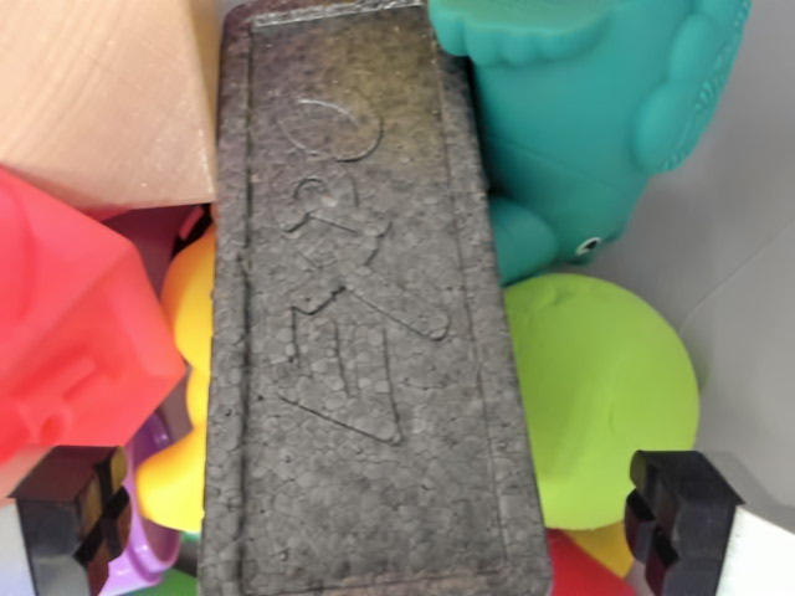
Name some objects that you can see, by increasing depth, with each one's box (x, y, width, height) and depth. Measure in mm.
teal rubber toy: [430, 0, 320, 284]; 118 mm
red plastic toy: [0, 170, 184, 291]; 121 mm
wooden block: [0, 0, 219, 211]; 123 mm
lime green ball: [506, 274, 193, 256]; 129 mm
yellow plastic toy: [137, 228, 79, 303]; 151 mm
yellow plastic toy: [565, 522, 69, 55]; 154 mm
purple plastic toy: [101, 413, 79, 183]; 154 mm

